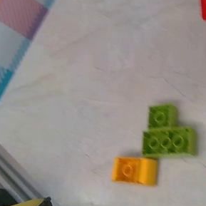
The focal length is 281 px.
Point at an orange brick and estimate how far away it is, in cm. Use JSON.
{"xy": [135, 170], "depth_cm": 34.1}
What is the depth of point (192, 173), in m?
0.323
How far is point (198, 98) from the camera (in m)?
0.351
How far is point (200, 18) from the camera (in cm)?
38.8
